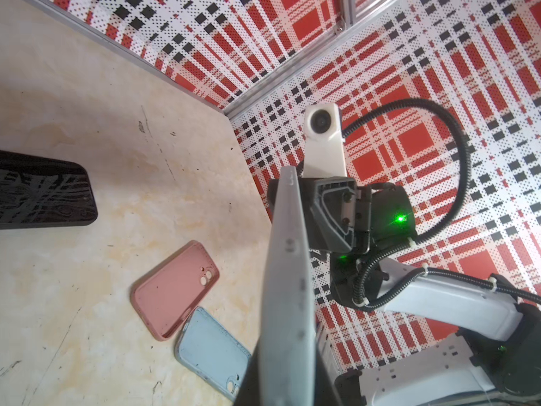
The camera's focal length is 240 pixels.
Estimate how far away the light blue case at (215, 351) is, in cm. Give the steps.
Actual span ≈ 7.8 cm
Opposite edges: (198, 375), (230, 333)
Span in the image = sqrt((230 - 198)^2 + (375 - 333)^2) = 53 px
Distance = focal length * actual span / span in the image = 240 * 7.8 / 53 = 35.3 cm
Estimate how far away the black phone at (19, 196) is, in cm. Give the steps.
Actual span ≈ 7.4 cm
Opposite edges: (19, 153), (19, 228)
Span in the image = 228 - 153 = 75 px
Distance = focal length * actual span / span in the image = 240 * 7.4 / 75 = 23.7 cm
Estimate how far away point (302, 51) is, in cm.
72.7
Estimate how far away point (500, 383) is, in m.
0.321
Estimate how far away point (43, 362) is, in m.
0.204
